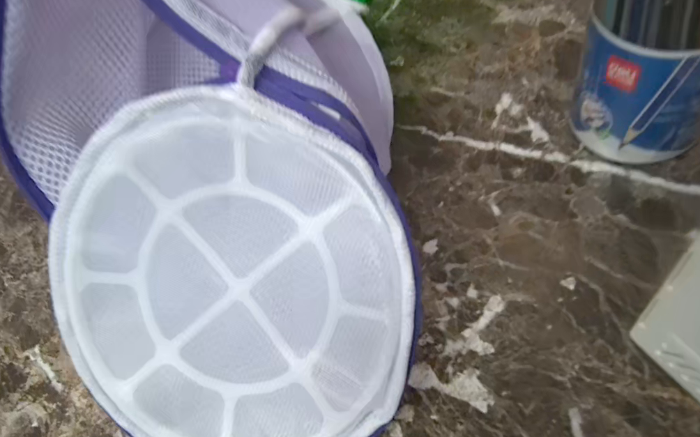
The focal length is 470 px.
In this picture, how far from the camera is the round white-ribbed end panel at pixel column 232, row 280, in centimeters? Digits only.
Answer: 21.6
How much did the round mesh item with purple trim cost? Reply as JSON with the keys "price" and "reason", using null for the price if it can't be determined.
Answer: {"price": null, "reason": "The photo doesn't show what the item cost."}
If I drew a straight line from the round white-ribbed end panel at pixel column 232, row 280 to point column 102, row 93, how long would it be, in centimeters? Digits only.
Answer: 10.3
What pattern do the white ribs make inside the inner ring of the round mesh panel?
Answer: A cross or X shape
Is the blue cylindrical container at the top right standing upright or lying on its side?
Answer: Standing upright
